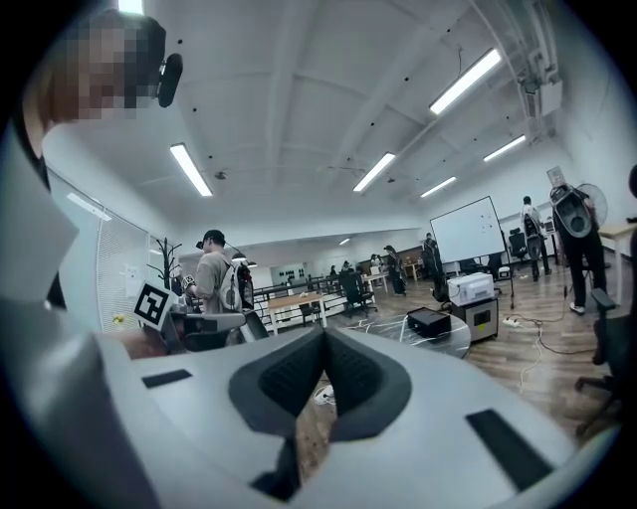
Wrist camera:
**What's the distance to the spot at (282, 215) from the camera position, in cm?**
approximately 376.4 cm

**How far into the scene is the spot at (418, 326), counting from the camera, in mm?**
approximately 714 mm

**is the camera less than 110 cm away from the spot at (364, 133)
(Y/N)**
N

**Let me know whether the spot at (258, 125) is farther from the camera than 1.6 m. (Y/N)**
Y

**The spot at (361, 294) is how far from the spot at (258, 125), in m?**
approximately 4.122 m

